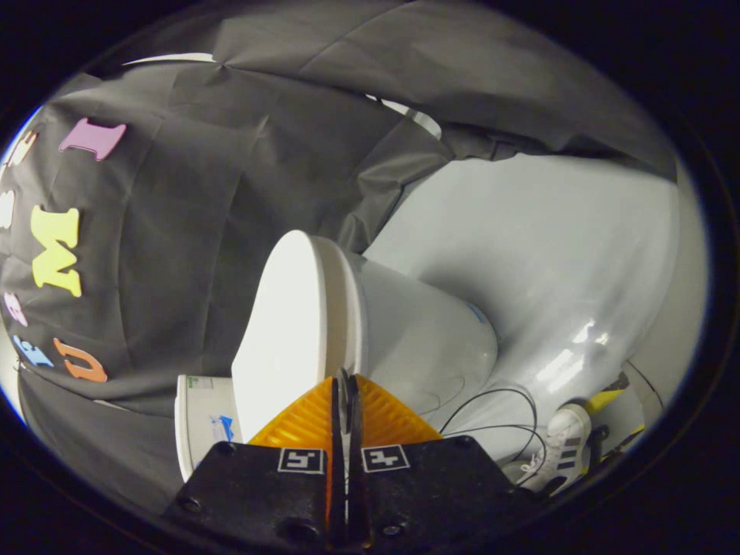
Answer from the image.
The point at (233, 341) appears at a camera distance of 1036 millimetres.
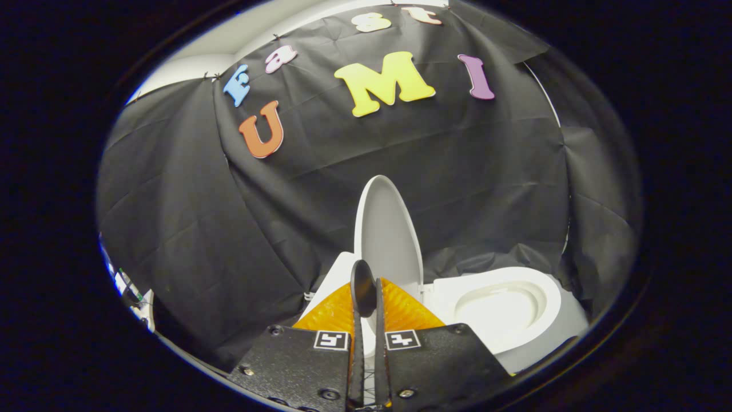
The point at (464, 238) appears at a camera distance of 1047 millimetres.
